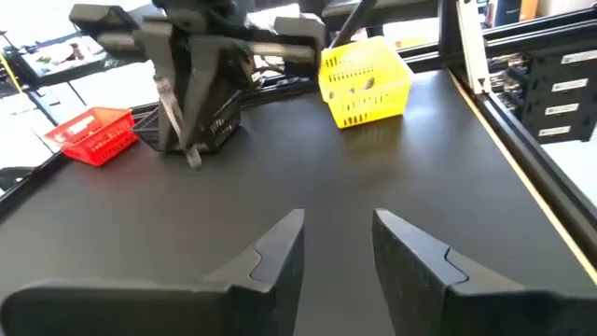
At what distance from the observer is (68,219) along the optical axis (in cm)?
42.2

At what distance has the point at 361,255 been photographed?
0.854 ft

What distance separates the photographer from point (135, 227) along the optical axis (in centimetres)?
37.0

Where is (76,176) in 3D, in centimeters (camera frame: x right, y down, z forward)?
(-39.2, 1.0, 52.2)

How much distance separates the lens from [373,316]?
0.714 feet

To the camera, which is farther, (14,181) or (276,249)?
(14,181)

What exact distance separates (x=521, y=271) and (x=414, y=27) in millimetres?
636

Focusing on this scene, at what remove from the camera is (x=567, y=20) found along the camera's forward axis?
0.460 meters

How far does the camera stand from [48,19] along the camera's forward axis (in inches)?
104.31

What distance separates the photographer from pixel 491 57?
477 millimetres

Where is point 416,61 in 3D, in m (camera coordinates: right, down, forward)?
(0.189, -0.180, 0.494)

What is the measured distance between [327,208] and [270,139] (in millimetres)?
178

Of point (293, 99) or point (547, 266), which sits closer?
point (547, 266)

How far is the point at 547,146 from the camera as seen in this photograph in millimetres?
539

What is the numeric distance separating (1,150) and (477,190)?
13.371 ft

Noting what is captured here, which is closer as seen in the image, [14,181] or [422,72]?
[422,72]

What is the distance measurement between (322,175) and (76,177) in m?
0.444

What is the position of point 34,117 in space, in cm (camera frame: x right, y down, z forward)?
(-222.5, -44.9, 249.6)

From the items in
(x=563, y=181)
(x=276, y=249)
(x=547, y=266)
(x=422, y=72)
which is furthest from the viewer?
(x=422, y=72)

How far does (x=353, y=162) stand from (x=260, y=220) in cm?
12.8

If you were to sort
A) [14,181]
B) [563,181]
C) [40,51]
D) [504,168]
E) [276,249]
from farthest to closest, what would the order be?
1. [40,51]
2. [14,181]
3. [504,168]
4. [563,181]
5. [276,249]

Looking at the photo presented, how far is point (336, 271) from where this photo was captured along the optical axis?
0.254 metres

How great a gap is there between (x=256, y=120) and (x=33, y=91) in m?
2.231
